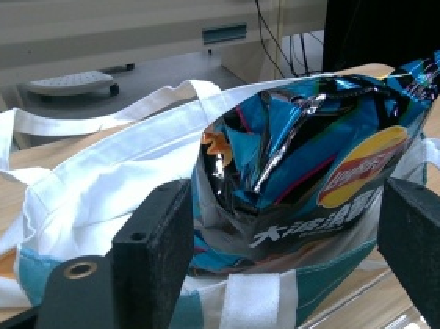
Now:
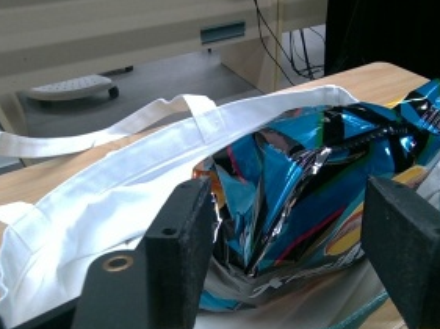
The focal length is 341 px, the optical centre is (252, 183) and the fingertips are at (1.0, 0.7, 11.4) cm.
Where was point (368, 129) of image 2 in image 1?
[357, 87]
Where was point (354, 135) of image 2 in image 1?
[345, 89]
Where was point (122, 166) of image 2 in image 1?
[132, 142]
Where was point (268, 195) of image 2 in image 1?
[272, 135]
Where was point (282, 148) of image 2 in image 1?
[284, 98]
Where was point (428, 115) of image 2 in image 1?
[410, 87]
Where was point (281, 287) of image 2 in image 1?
[278, 241]
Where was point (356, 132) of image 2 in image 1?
[346, 88]
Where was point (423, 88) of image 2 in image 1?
[407, 65]
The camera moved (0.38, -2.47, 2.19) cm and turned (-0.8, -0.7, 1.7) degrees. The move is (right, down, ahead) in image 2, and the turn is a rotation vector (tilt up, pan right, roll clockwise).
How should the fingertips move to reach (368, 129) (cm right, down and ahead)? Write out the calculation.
Same point in image 1: (357, 87)
Lens distortion: small
Without the rotation = (357, 87) rotated by (0.8, 0.7, -1.7) degrees = (359, 78)
Disparity in y = 78 − 129 = -51 px
Pixels from centre = 78 − 183 = -105 px
Depth = (focal length × move down − pixels from centre × move ahead) ÷ disparity = (341 × (-2.47) − (-105) × 2.19) ÷ (-51) = (-842.27 − (-229.95)) ÷ (-51) = -612.32 ÷ (-51) = 12.0 cm
Right of the camera = (x − centre x) × depth ÷ focal length = (368 − 252) × 12.0 ÷ 341 = 4.1 cm
Down from the camera = (y − centre y) × depth ÷ focal length = (129 − 183) × 12.0 ÷ 341 = -1.9 cm
Offset = (right, down, depth) − fingertips = (4.1, -1.9, 12.0) − (1.0, 0.7, 11.4) = (3.1, -2.6, 0.6) cm
Between the fingers? no
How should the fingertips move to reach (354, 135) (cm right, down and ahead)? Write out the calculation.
Same point in image 1: (345, 89)
Lens distortion: small
Without the rotation = (345, 89) rotated by (0.8, 0.7, -1.7) degrees = (347, 81)
Disparity in y = 81 − 135 = -54 px
Pixels from centre = 81 − 183 = -102 px
Depth = (focal length × move down − pixels from centre × move ahead) ÷ disparity = (341 × (-2.47) − (-102) × 2.19) ÷ (-54) = (-842.27 − (-223.38)) ÷ (-54) = -618.89 ÷ (-54) = 11.5 cm
Right of the camera = (x − centre x) × depth ÷ focal length = (354 − 252) × 11.5 ÷ 341 = 3.4 cm
Down from the camera = (y − centre y) × depth ÷ focal length = (135 − 183) × 11.5 ÷ 341 = -1.6 cm
Offset = (right, down, depth) − fingertips = (3.4, -1.6, 11.5) − (1.0, 0.7, 11.4) = (2.4, -2.3, 0.1) cm
Between the fingers? no
